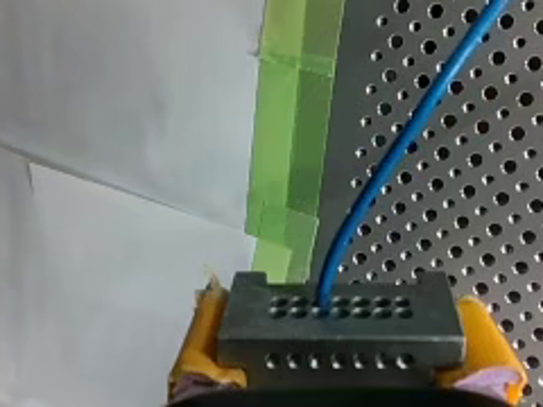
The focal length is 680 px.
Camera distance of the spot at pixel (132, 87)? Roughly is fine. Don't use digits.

Forty-eight centimetres

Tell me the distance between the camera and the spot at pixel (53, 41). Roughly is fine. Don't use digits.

Fifty centimetres

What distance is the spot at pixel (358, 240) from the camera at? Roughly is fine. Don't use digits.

Forty-four centimetres

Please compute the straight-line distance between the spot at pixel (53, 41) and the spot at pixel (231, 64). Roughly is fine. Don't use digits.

Fourteen centimetres

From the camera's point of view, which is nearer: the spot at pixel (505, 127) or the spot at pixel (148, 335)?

The spot at pixel (505, 127)

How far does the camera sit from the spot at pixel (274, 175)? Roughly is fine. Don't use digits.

Forty-five centimetres

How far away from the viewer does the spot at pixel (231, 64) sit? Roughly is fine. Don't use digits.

Forty-five centimetres

